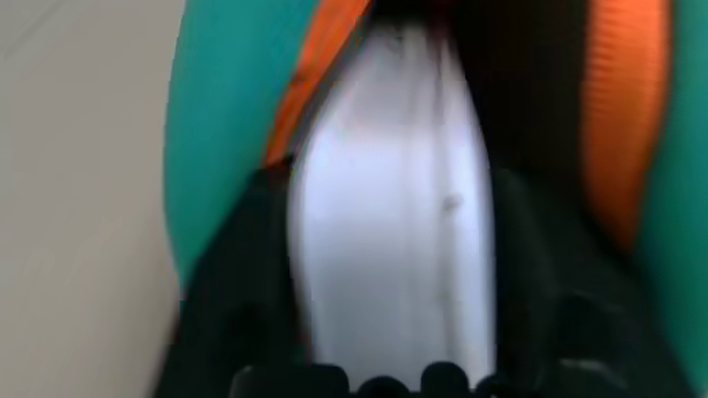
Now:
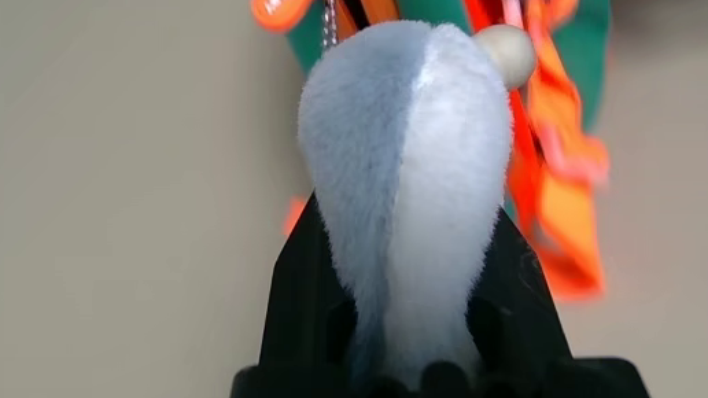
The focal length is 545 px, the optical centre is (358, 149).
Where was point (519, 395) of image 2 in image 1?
on the gripper
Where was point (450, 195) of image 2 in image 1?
moved
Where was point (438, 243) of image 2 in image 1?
moved
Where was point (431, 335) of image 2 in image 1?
moved
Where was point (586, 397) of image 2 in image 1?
on the gripper
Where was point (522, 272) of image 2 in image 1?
on the gripper
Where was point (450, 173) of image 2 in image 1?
moved
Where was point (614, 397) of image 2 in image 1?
on the gripper
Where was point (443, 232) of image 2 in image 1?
moved
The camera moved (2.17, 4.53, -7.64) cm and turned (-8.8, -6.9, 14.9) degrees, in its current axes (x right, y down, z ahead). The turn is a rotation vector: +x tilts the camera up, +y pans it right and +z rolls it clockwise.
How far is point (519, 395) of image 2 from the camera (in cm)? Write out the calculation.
Same point in image 1: it moves with the camera, so can't triangulate
Estimated depth ~ 6.4 cm
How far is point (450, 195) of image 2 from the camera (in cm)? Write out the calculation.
Same point in image 1: it moved, so can't triangulate
Estimated depth ~ 8.2 cm
